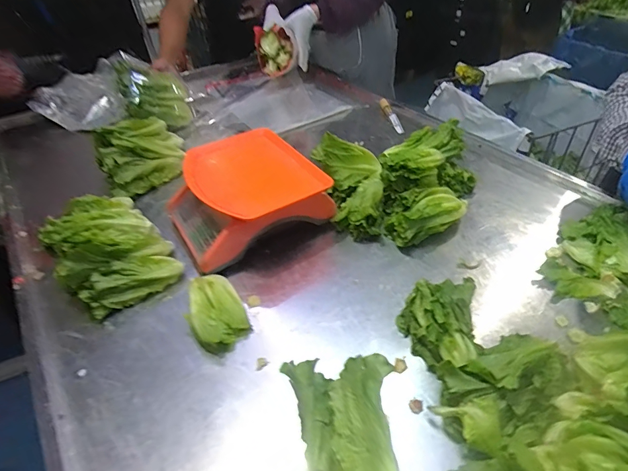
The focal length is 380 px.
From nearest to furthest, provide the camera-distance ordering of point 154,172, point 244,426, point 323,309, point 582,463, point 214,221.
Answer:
point 582,463
point 244,426
point 323,309
point 214,221
point 154,172

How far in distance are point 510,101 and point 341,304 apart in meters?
1.82

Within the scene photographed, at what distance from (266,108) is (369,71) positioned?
46.7 centimetres

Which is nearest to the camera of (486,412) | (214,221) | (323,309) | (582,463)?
(582,463)

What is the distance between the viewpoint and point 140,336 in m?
0.67

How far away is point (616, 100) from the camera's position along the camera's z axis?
0.74 metres

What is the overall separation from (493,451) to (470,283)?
0.978 feet

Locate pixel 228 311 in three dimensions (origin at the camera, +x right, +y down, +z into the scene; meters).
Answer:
(-0.140, 0.127, 0.662)

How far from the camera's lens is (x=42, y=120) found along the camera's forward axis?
4.407 ft

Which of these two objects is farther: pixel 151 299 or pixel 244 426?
pixel 151 299

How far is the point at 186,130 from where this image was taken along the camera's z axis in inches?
50.23

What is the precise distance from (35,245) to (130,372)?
44.2 cm

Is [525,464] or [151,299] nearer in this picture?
[525,464]

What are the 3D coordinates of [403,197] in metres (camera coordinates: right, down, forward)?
(0.191, -0.081, 0.792)

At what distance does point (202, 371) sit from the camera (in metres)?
0.60

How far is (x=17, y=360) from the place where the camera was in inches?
64.68

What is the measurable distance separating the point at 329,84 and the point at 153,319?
1.17 meters

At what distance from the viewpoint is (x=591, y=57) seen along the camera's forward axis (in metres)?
1.87

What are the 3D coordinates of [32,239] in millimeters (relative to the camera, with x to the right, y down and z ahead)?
(-608, 9, 904)

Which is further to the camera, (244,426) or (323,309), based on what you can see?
(323,309)

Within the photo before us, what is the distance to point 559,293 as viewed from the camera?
648 mm

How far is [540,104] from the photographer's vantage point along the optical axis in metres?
1.81

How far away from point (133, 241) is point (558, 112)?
190.9cm
